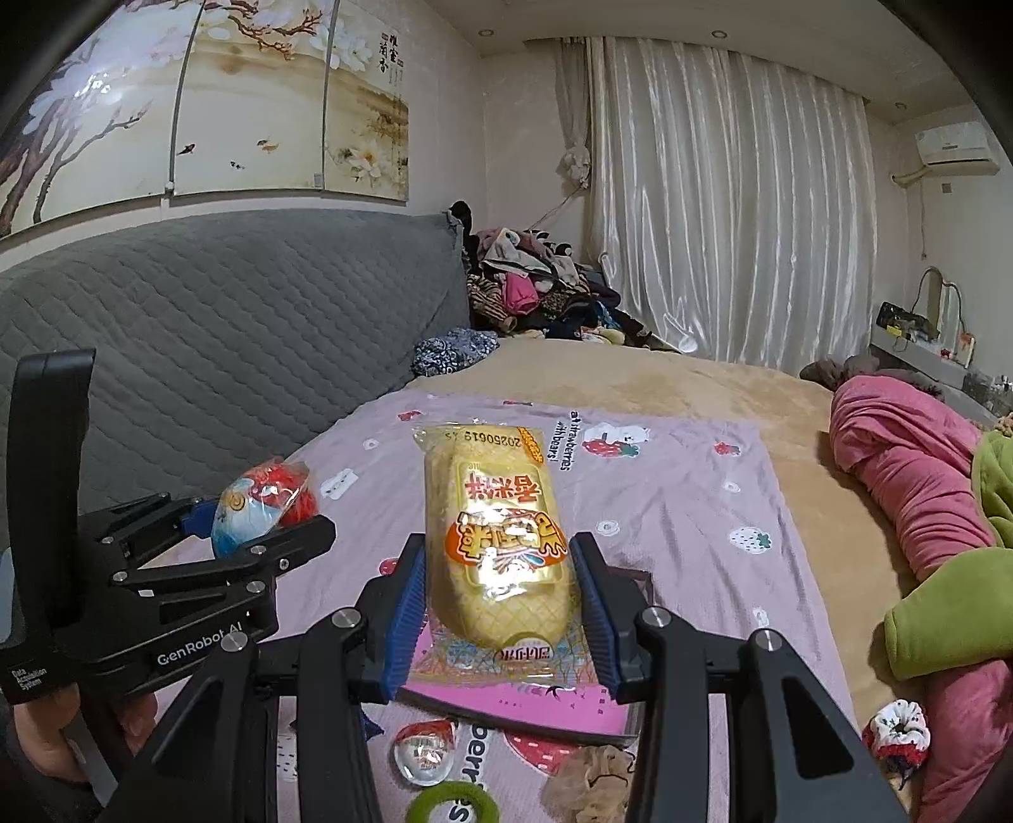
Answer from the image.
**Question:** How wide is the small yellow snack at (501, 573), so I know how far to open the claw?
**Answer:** about 40 millimetres

